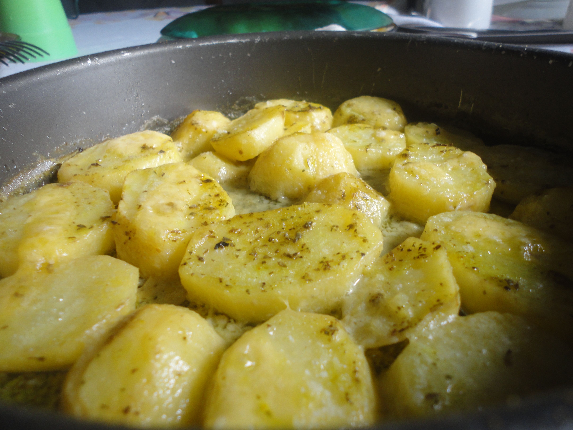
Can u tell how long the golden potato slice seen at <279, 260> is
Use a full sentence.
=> From one end to the other, the golden potato slice seen at <279, 260> is roughly 6.2 cm.
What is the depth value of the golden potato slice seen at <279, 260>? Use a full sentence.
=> The camera is separated from the golden potato slice seen at <279, 260> by 15.4 cm.
